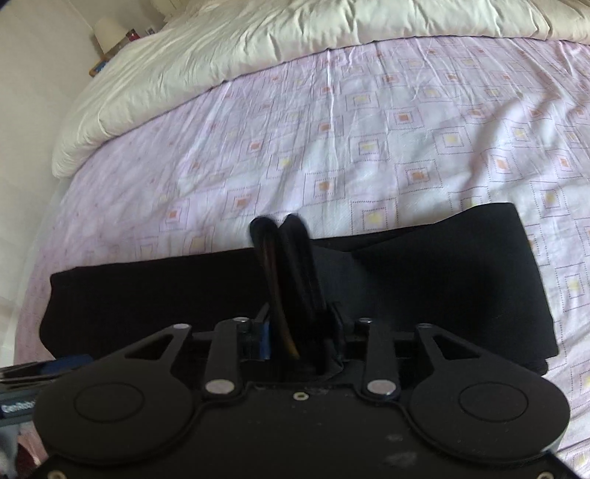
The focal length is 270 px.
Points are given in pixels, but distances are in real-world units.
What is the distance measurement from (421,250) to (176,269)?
0.22m

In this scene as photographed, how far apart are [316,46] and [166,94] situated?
288mm

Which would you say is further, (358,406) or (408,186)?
(408,186)

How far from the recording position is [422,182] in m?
0.22

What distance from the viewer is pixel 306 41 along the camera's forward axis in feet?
1.12

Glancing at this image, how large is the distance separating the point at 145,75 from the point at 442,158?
22.49 inches

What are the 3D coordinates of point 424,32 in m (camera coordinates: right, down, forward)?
(0.198, -0.340, 0.311)

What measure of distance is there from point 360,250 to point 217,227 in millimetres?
146

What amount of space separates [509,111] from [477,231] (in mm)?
176

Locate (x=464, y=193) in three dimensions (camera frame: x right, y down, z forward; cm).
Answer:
(13.8, -4.2, 20.2)

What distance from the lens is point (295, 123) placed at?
0.31m

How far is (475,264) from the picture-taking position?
171 mm

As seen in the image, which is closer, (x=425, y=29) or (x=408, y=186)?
(x=408, y=186)

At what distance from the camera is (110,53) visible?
112.8cm

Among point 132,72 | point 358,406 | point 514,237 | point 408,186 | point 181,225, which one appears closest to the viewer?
point 358,406

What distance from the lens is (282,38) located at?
1.117 feet

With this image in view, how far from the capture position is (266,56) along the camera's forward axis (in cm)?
36.9

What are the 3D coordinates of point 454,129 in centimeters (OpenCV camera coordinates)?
(15.7, -11.7, 23.3)

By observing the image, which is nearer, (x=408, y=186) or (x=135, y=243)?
(x=408, y=186)

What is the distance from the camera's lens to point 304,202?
9.83 inches

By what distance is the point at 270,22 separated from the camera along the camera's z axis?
0.34 meters

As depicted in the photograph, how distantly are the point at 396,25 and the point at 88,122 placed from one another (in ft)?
2.22

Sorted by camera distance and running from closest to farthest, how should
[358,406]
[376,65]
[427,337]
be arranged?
[358,406]
[427,337]
[376,65]
